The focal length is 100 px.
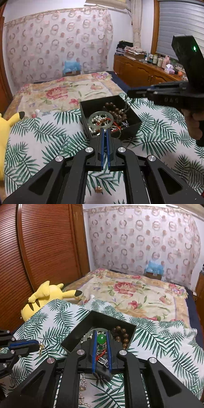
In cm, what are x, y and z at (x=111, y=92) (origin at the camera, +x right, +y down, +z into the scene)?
(10.4, -9.7, 101.0)

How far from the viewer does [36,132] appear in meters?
0.234

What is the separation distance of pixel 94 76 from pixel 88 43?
0.935 m

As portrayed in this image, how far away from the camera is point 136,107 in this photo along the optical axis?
0.352 meters

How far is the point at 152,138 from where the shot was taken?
23.9cm

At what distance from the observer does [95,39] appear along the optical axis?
5.604 ft

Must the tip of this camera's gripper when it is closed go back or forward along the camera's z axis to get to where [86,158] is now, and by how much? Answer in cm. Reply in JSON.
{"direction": "back", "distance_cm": 6.0}

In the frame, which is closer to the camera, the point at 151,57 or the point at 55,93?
the point at 55,93

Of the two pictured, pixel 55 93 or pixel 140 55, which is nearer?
pixel 55 93

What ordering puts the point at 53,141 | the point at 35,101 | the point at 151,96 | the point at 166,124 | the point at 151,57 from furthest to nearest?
the point at 151,57
the point at 35,101
the point at 166,124
the point at 53,141
the point at 151,96

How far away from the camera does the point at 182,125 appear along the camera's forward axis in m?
0.276

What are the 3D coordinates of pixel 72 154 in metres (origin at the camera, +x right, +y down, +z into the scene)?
(-0.071, 0.123, 0.197)

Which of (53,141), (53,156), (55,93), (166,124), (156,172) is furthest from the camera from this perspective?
(55,93)

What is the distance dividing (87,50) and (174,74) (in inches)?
66.09

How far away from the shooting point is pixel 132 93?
6.98 inches

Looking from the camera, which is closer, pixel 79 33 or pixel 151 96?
pixel 151 96

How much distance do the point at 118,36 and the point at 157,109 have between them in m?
2.143

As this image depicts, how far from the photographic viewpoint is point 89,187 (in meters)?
0.137

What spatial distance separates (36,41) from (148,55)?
2.189 meters

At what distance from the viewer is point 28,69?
1447mm

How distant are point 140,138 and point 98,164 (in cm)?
21.5

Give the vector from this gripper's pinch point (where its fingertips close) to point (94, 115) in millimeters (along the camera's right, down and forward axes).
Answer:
(-28, 0, 159)

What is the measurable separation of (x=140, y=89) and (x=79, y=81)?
44.64 inches

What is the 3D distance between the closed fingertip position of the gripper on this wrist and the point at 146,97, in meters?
0.091

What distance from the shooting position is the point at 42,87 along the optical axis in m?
1.072

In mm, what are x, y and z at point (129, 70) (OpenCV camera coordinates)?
(525, -609, 1766)

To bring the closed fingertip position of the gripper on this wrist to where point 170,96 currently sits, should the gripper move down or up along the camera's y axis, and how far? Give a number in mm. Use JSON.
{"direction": "up", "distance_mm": 49}
